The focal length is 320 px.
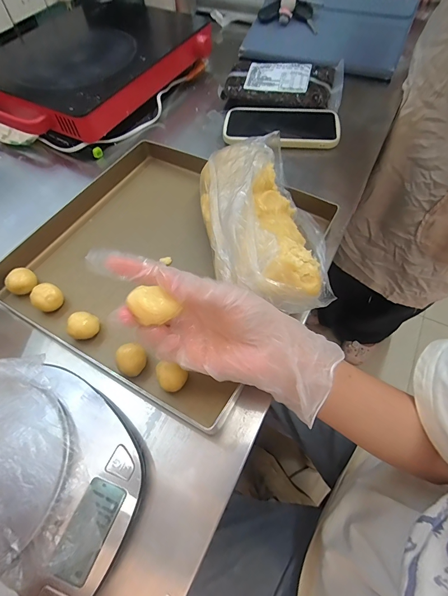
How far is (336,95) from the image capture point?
50.3cm

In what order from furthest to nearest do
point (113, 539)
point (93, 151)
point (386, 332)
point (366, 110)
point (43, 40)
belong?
point (386, 332) → point (43, 40) → point (366, 110) → point (93, 151) → point (113, 539)

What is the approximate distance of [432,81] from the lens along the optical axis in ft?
1.51

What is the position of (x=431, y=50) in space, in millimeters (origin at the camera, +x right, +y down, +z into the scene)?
(294, -352, 450)

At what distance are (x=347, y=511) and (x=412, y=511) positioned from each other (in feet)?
0.23

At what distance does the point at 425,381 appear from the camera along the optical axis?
29.1 centimetres

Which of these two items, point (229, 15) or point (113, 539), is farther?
point (229, 15)

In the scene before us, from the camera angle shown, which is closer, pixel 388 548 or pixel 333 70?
pixel 388 548

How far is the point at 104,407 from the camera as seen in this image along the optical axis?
0.856ft

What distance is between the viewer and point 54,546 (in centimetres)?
19.9

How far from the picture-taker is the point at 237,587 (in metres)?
0.41

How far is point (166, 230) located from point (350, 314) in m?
0.79

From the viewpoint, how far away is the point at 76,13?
66.6cm

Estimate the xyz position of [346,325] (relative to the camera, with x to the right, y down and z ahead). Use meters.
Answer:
(0.404, 0.089, 1.043)

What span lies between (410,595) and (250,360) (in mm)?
197

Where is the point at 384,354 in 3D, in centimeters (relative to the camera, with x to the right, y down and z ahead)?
(53.2, 18.7, 105.3)

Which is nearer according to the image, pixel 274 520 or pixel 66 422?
pixel 66 422

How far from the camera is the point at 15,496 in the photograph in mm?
216

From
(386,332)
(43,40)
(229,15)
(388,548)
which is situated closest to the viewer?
(388,548)

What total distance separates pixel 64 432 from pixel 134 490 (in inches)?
2.67

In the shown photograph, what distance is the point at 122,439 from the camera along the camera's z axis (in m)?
0.25

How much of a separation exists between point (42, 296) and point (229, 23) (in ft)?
2.49

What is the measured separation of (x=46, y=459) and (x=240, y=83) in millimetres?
561
